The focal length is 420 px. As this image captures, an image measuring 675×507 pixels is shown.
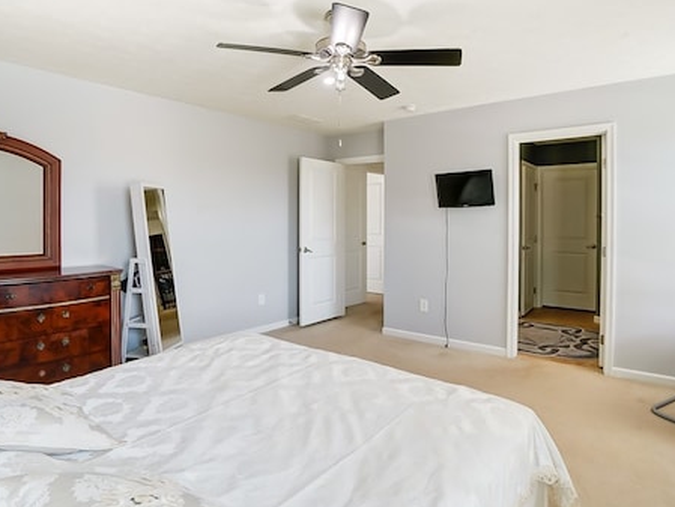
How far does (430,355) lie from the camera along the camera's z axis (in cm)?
415

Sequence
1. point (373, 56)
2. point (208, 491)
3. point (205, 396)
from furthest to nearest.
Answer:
point (373, 56) > point (205, 396) > point (208, 491)

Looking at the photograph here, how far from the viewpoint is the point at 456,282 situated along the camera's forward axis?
4.38 metres

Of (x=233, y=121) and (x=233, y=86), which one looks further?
(x=233, y=121)

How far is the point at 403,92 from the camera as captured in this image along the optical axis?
3.66 m

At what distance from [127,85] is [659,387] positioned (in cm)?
498

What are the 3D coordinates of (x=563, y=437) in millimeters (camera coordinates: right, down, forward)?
(1382, 1114, 2574)

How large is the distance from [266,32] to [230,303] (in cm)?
296

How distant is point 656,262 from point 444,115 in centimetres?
235

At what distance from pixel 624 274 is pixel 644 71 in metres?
1.61

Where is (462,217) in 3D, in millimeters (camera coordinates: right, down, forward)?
(1297, -378, 4290)

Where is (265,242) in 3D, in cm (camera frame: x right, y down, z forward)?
(-83, -14, 506)

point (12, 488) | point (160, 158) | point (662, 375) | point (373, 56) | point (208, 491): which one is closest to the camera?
point (12, 488)

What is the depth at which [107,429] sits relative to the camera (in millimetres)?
1525

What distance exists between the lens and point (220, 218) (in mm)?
4572

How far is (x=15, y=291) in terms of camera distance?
288 cm

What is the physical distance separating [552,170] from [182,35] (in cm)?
544

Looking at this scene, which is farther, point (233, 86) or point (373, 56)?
point (233, 86)

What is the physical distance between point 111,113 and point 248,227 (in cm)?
174

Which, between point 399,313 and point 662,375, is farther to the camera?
point 399,313

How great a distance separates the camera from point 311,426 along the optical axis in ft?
4.94

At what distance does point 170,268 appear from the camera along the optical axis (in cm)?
398

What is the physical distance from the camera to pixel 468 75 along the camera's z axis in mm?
3202
